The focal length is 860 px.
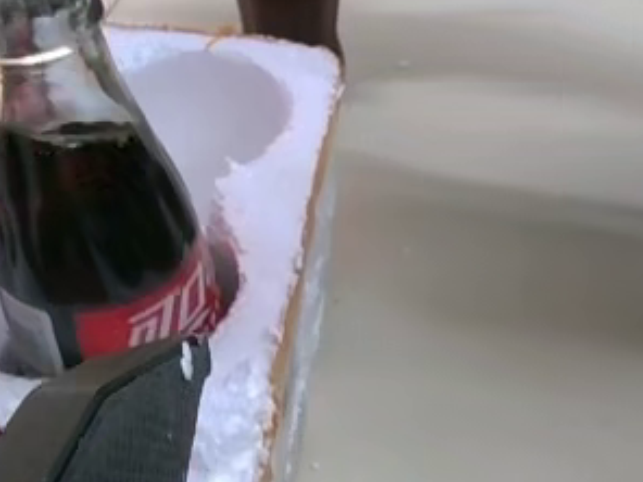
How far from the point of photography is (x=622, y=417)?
29.9cm

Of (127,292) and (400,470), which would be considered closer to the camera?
(127,292)

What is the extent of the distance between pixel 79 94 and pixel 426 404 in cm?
17.5

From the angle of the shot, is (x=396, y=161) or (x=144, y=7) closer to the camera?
(x=396, y=161)

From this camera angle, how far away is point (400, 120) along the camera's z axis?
0.445 m

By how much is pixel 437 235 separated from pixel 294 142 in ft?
0.421

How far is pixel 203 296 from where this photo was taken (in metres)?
0.217

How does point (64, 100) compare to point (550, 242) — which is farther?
point (550, 242)

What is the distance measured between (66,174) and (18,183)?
10 mm

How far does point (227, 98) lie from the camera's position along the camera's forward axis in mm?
292

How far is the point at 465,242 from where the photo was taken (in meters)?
0.373

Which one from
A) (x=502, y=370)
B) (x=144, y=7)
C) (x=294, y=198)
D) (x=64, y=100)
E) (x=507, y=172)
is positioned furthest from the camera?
(x=144, y=7)

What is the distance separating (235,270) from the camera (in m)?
0.229

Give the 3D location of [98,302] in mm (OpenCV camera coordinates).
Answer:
(-50, 14, 201)

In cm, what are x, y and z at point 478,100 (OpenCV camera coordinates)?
(8.5, -7.6, 46.0)

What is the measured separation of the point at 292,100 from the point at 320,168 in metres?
0.032

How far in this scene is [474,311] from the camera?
0.341 meters

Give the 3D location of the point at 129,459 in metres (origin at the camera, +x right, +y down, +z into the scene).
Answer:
(-0.018, 0.020, 0.080)

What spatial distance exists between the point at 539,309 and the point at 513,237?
0.145ft

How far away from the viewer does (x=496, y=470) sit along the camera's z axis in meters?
0.285

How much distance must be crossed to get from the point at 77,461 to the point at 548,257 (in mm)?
318

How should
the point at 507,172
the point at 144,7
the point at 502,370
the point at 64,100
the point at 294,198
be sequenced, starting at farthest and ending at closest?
the point at 144,7 → the point at 507,172 → the point at 502,370 → the point at 294,198 → the point at 64,100

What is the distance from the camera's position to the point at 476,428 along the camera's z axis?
0.976ft
